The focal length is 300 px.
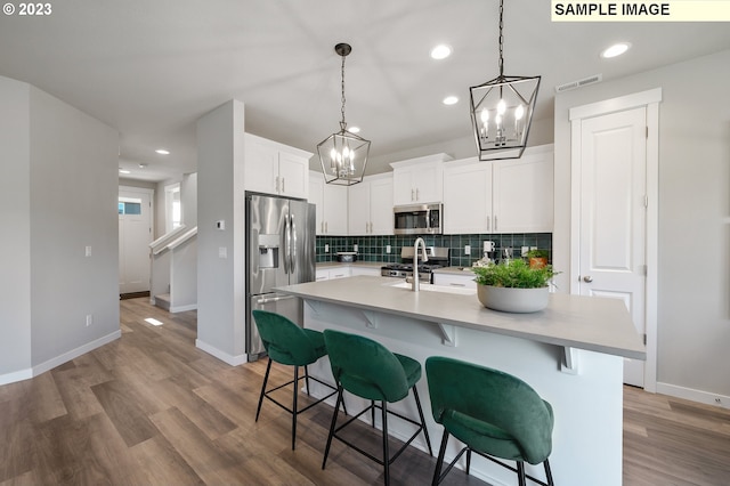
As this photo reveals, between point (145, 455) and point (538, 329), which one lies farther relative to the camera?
point (145, 455)

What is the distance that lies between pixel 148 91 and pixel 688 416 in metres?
5.38

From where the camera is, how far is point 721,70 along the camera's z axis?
2336 millimetres

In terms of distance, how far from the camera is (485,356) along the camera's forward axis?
62.6 inches

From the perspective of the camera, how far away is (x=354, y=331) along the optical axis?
2.17m

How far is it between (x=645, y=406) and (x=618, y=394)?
66.4 inches

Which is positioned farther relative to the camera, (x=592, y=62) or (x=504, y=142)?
(x=592, y=62)

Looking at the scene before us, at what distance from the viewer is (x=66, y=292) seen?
3246mm

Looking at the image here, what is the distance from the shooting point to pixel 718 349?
2.36 meters

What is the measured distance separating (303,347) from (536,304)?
1334 mm

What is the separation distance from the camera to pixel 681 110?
246cm

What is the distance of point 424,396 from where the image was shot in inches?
73.3

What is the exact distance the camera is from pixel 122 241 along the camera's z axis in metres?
6.89

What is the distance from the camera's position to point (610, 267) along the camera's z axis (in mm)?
2727

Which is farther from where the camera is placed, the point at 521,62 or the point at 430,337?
the point at 521,62

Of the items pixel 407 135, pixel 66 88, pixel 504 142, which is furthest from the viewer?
pixel 407 135

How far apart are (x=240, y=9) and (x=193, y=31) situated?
1.47 ft

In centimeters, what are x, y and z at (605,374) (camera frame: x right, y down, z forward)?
(106, 58, 130)

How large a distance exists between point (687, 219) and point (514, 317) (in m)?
2.26

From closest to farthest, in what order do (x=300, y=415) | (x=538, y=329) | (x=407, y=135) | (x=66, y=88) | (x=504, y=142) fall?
(x=538, y=329) → (x=504, y=142) → (x=300, y=415) → (x=66, y=88) → (x=407, y=135)

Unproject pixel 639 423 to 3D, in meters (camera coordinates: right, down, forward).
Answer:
(1.99, 1.31, 2.14)

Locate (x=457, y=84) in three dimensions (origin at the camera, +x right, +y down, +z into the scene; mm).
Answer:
(890, -1513, 2828)

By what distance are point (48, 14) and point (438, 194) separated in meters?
3.87
